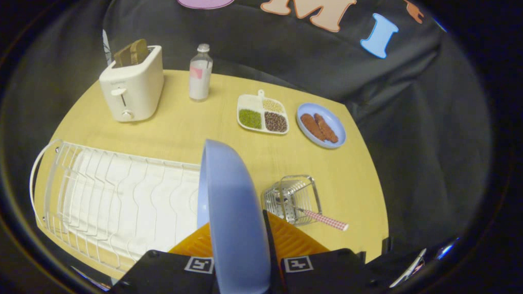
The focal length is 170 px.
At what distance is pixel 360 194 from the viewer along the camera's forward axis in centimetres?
46.1

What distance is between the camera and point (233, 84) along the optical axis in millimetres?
558

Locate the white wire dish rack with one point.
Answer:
(114, 204)

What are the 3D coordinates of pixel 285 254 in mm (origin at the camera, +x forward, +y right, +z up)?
(77, 15, -72)

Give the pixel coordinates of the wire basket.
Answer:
(293, 197)

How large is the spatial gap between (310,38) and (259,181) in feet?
2.208

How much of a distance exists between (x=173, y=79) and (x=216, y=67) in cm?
27.3

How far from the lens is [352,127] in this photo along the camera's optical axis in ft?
2.188

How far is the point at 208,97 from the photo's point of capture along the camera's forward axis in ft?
1.590

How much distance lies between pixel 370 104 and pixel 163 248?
1099 millimetres

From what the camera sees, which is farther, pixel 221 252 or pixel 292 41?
pixel 292 41

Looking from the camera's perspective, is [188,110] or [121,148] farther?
[188,110]

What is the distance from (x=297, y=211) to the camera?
0.353 meters

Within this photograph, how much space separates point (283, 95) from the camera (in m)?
0.609

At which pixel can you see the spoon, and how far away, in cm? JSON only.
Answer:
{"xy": [324, 219], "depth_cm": 22.9}

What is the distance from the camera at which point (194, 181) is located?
1.074 ft

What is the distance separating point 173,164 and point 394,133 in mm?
1088

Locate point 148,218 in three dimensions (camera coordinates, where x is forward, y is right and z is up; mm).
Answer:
(246, -219, -161)

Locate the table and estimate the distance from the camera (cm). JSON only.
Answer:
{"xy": [206, 122], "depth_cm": 42.9}

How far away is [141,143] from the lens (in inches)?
12.96

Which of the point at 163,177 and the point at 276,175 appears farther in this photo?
the point at 276,175
